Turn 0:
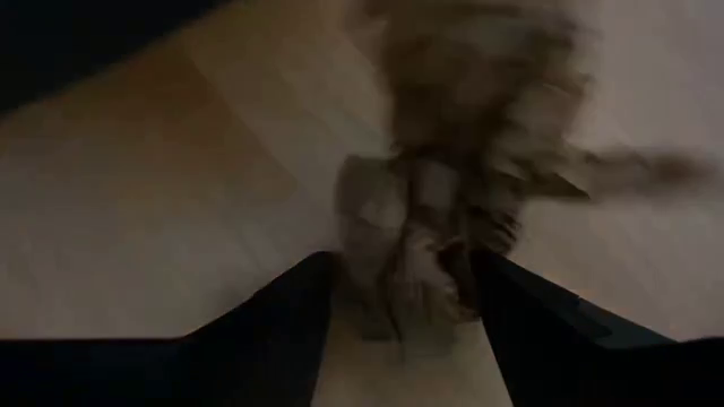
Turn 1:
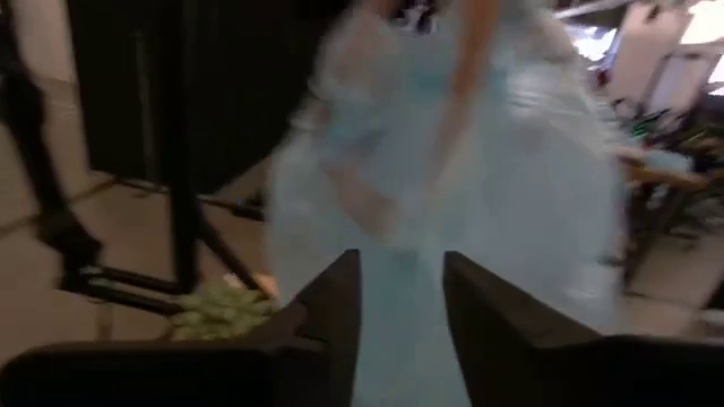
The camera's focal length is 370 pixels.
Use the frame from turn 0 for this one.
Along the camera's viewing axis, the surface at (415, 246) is 9.8 cm out.
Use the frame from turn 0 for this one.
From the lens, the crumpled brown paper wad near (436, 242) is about 9.8 cm away.
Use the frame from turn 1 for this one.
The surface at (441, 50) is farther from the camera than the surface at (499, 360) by 9.6 cm.
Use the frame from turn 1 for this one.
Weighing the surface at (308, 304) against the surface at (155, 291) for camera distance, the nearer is the surface at (308, 304).
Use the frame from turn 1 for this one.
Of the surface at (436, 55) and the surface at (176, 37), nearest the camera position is the surface at (436, 55).
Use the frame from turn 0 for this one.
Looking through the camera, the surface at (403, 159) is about 10.4 cm away.
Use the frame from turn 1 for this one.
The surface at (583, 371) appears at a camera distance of 4.4 cm.
